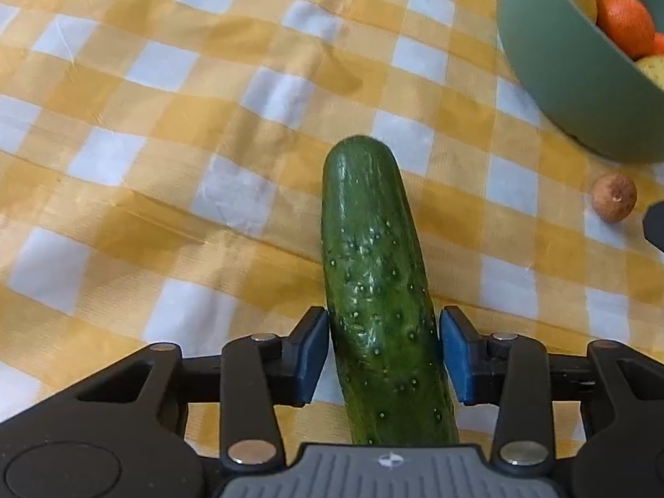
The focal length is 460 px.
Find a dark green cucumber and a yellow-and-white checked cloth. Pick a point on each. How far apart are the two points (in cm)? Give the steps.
Dark green cucumber: at (376, 278), depth ≈ 13.7 cm
Yellow-and-white checked cloth: at (139, 41), depth ≈ 19.9 cm
Difference in the image plane ≈ 16.2 cm
Depth difference = 19.9 - 13.7 = 6.2 cm
Distance = √(difference in the image plane² + depth difference²) = √(16.2² + 6.2²) = 17.3 cm
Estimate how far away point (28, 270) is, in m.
0.140
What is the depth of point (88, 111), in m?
0.176
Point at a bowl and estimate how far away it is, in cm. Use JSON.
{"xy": [592, 103], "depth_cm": 21.3}
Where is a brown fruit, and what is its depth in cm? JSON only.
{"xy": [614, 197], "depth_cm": 22.7}
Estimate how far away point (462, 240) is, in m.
0.208
